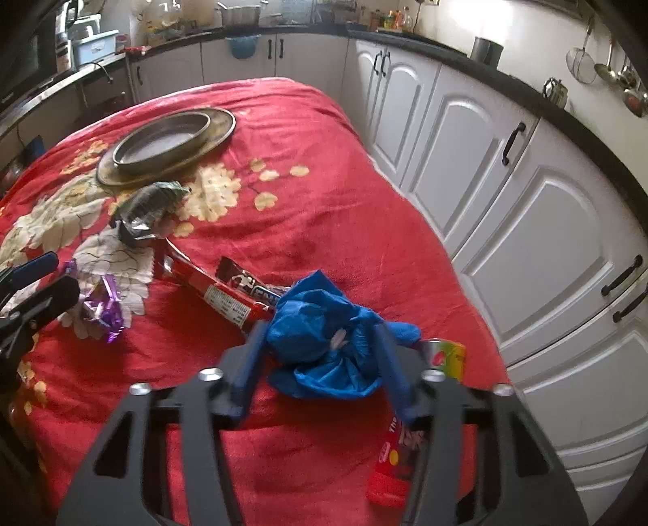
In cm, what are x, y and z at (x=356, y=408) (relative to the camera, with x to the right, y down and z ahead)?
(1.8, 7.6, 11.6)

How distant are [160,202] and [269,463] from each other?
0.20 meters

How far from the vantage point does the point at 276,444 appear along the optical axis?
0.334 ft

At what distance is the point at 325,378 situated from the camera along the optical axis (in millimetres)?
107

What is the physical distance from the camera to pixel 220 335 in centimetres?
13.2

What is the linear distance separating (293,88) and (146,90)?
1.27 meters

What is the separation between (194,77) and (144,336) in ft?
4.88

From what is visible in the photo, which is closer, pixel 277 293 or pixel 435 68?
pixel 277 293

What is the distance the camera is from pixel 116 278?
141mm

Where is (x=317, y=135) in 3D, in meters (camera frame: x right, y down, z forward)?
(-0.005, -0.150, 0.260)

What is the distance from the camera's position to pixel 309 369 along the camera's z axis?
111mm

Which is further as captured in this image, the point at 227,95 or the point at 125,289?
the point at 227,95

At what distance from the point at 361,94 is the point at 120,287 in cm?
137.2

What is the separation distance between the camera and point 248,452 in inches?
3.83

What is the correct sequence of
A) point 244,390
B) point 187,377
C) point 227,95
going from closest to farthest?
point 244,390 → point 187,377 → point 227,95

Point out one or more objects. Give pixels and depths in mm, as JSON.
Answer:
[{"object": "red wrapper", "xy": [214, 295], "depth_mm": 126}, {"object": "dark candy wrapper", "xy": [251, 285], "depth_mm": 141}, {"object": "colourful packet", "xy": [445, 356], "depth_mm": 109}, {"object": "crumpled blue plastic bag", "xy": [324, 336], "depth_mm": 114}, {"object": "red packet", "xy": [395, 457], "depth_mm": 86}]

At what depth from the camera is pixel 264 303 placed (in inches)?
5.36

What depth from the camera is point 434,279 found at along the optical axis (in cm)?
16.8
